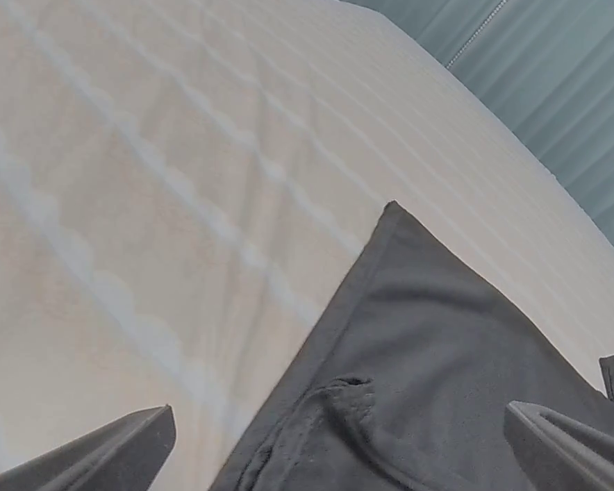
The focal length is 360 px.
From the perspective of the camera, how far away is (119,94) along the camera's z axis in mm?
229

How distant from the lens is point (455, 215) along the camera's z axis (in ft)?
1.308

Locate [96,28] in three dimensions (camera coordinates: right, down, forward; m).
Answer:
(-0.185, -0.184, 0.258)

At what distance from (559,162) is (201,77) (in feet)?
5.397

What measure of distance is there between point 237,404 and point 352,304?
0.098 metres

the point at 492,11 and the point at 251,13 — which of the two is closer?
the point at 251,13

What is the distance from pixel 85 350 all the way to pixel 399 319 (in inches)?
7.34

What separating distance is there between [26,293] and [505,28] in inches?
67.90

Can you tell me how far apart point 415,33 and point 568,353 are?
1527mm

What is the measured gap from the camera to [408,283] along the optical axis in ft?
0.870

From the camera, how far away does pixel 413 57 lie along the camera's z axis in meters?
0.944

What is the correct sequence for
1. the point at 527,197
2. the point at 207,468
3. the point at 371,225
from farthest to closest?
the point at 527,197 > the point at 371,225 > the point at 207,468

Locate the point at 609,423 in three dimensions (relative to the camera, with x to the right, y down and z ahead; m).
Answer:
(0.343, 0.210, 0.304)

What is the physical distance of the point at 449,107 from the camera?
754 millimetres

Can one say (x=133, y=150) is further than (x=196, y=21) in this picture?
No

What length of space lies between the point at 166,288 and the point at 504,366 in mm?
266

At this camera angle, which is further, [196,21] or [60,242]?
[196,21]

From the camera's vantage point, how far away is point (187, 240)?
19.4cm

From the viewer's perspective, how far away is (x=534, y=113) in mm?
1331

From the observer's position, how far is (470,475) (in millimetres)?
187

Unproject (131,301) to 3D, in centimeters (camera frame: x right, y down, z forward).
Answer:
(-8.1, 2.6, 15.9)

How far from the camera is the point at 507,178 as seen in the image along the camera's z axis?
2.133 feet

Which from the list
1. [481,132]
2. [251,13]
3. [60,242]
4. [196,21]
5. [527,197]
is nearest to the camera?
[60,242]
